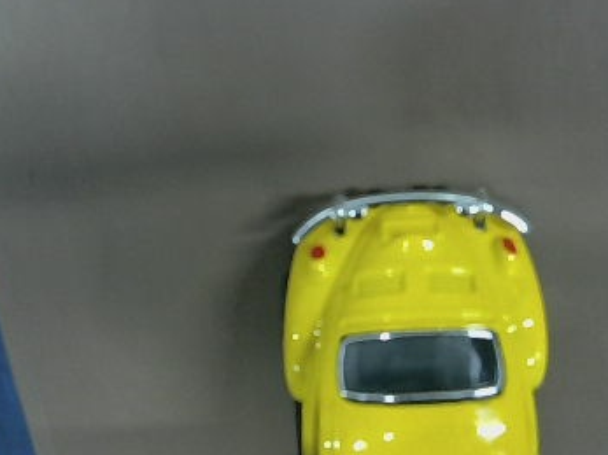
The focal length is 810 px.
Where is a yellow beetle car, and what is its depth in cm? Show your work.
Position in the image: (416, 328)
Endpoints: (302, 414), (535, 414)
Size in the image = 535 - 302 = 233 px
Physical size ≈ 3.9 cm
Depth = focal length * physical size / size in the image = 810 * 3.9 / 233 = 13.6 cm
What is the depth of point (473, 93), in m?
0.146
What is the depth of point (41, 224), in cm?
16.1
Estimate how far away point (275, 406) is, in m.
0.172
